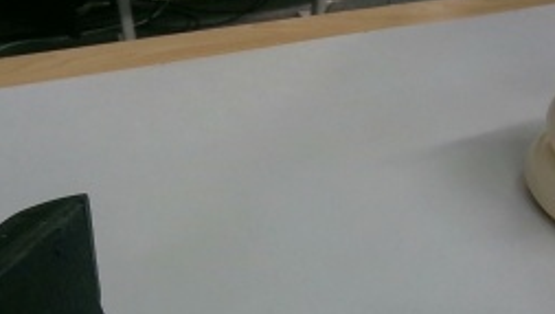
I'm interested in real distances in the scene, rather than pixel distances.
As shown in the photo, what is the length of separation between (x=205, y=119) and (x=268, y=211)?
10.2 centimetres

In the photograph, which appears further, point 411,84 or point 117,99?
point 411,84

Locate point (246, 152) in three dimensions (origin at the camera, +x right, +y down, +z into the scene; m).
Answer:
(-0.020, -0.002, 0.311)

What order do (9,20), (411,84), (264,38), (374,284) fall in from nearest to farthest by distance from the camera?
(374,284) → (411,84) → (264,38) → (9,20)

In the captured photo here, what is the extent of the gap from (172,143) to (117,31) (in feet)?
5.655

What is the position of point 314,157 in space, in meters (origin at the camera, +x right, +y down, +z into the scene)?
(0.024, 0.000, 0.310)

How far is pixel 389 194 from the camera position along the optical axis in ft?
0.932

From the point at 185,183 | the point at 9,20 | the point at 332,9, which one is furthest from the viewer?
the point at 332,9

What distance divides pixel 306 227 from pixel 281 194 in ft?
0.095

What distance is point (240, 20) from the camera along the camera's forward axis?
2.007m

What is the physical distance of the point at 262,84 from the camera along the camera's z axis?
0.380 metres

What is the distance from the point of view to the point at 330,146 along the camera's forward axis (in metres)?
0.320

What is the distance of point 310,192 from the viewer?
28.2 cm

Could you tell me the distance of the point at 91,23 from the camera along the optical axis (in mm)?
1935

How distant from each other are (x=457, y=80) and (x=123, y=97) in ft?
0.882

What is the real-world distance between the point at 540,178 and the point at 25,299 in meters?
0.277

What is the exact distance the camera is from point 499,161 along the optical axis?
0.316 metres

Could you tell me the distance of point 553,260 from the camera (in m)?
0.248

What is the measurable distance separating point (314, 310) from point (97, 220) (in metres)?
0.127

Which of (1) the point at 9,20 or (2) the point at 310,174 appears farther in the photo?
(1) the point at 9,20

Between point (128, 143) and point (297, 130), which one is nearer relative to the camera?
point (128, 143)

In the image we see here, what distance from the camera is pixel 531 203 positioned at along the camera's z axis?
284 millimetres

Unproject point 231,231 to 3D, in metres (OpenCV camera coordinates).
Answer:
(-0.025, 0.040, 0.255)
